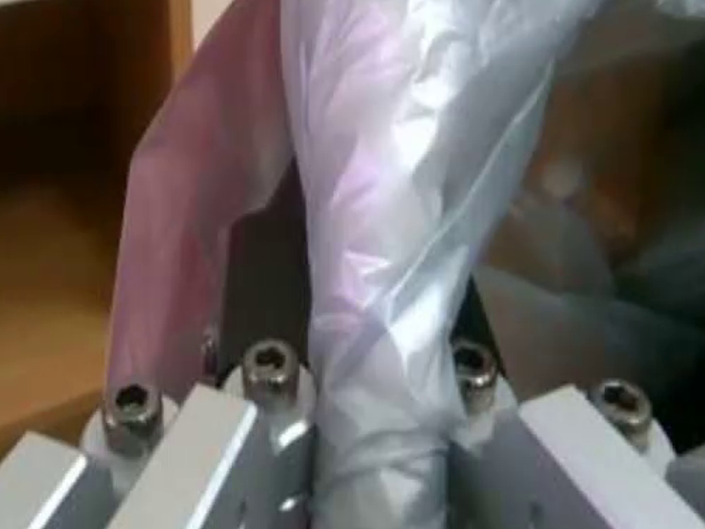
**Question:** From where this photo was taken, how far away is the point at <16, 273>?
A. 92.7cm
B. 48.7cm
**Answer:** B. 48.7cm

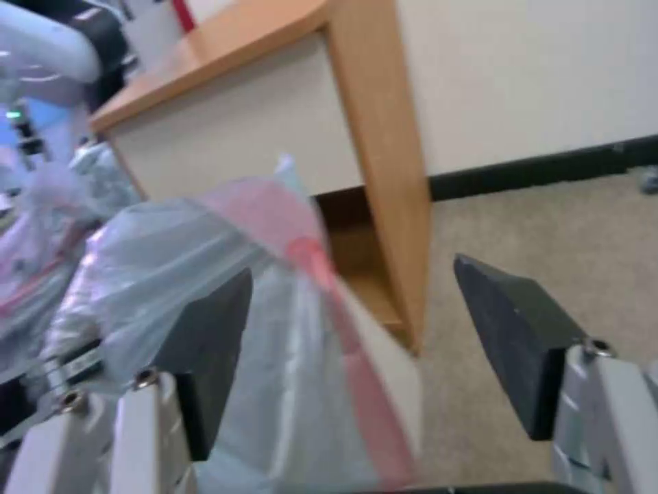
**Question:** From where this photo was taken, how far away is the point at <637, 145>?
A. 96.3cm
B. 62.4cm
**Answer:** B. 62.4cm

